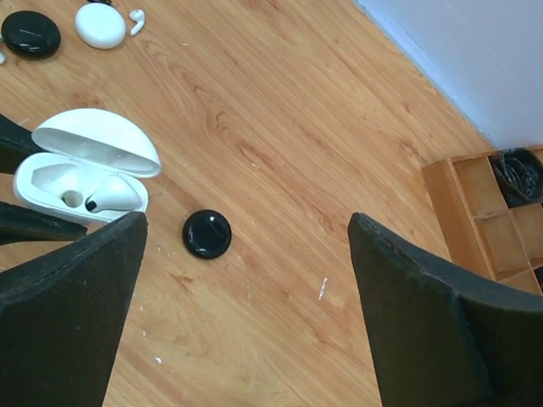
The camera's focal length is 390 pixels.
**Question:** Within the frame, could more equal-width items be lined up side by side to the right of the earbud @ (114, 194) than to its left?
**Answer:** yes

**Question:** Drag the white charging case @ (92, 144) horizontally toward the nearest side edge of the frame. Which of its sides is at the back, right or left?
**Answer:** right

